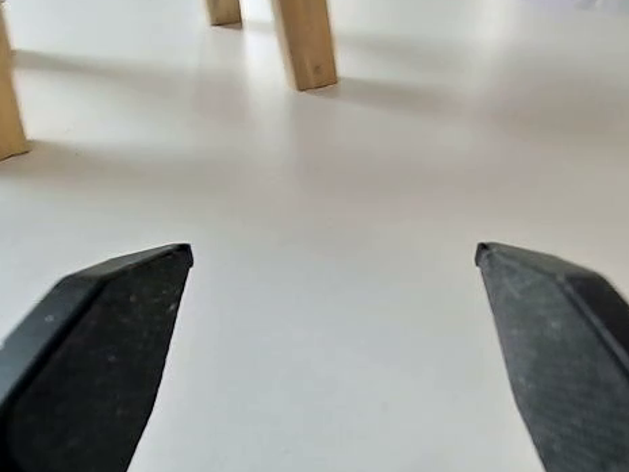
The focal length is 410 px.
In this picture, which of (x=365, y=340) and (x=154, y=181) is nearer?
(x=365, y=340)

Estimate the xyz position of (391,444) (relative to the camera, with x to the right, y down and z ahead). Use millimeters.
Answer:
(22, 58, 114)

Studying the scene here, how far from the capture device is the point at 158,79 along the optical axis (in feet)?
0.945

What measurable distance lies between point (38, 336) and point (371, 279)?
0.111 m

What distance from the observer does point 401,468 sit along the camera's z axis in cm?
11.0

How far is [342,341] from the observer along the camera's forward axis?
13.8 centimetres

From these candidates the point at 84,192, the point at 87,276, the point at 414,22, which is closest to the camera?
the point at 87,276

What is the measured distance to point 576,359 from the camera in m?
0.060

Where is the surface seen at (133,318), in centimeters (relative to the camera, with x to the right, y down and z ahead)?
(-3.3, 1.5, 7.9)

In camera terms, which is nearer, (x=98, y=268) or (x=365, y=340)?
(x=98, y=268)

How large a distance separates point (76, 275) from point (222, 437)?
0.220 feet

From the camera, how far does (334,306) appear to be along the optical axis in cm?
14.8

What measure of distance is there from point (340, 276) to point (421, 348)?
4.1 cm

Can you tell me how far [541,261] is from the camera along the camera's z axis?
75 millimetres

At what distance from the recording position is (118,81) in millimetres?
284

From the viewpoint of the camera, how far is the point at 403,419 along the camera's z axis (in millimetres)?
119

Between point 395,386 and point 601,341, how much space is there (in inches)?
3.10

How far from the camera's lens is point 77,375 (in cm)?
6.5

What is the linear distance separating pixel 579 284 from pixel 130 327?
0.078 m

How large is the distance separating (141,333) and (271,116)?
190 millimetres

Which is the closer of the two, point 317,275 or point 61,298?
point 61,298

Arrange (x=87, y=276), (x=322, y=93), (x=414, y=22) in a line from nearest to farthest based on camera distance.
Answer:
(x=87, y=276)
(x=322, y=93)
(x=414, y=22)

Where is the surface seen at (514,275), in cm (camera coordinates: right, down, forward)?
(4.0, 0.8, 7.9)
